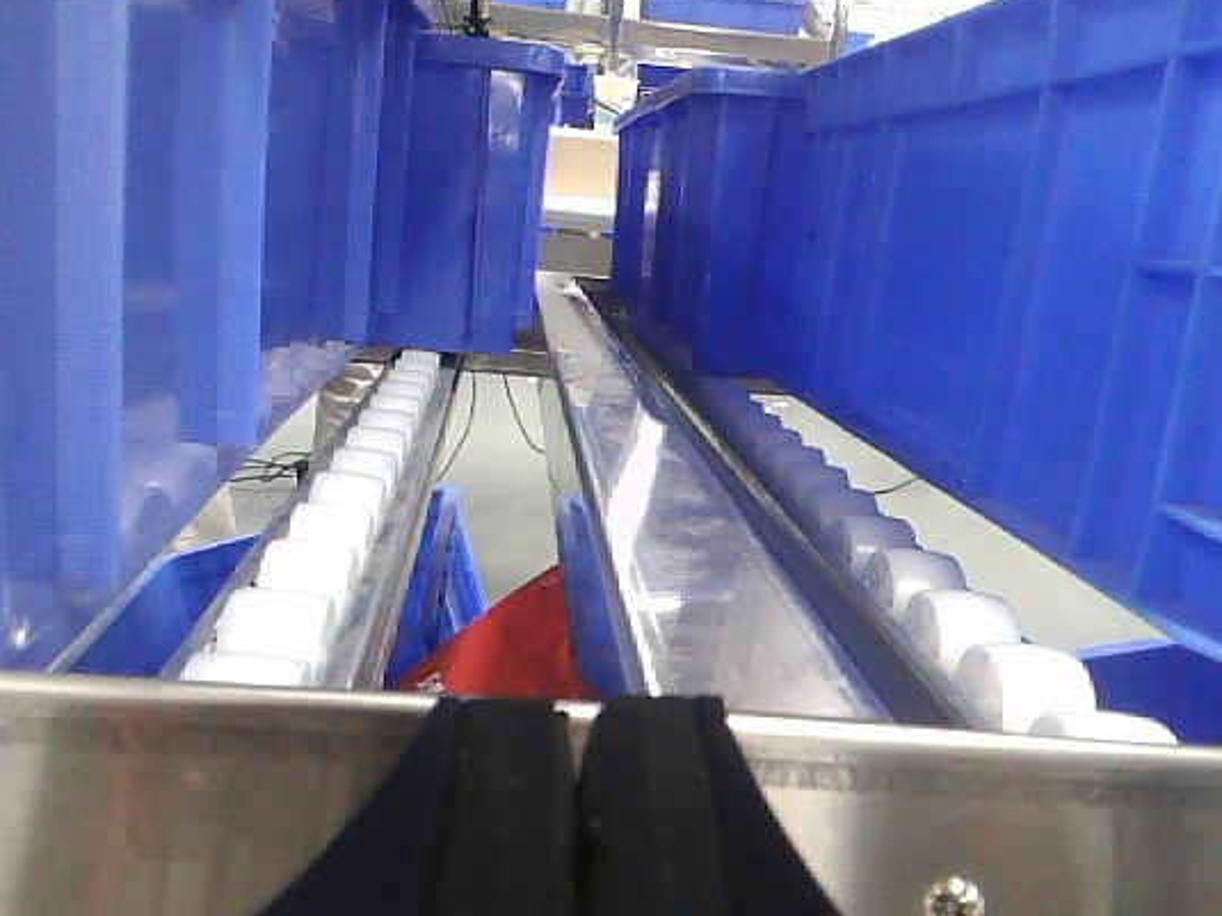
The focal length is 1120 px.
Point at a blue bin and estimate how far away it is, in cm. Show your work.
Location: (483, 87)
Opposite edges: (408, 188), (539, 204)
Apparent size = sqrt((539 - 408)^2 + (204 - 188)^2) = 132 px
True size: about 8.0 cm
Depth = focal length * true size / apparent size = 1120 * 8.0 / 132 = 67.9 cm
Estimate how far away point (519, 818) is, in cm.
8.8
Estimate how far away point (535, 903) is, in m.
0.079
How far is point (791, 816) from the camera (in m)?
0.175
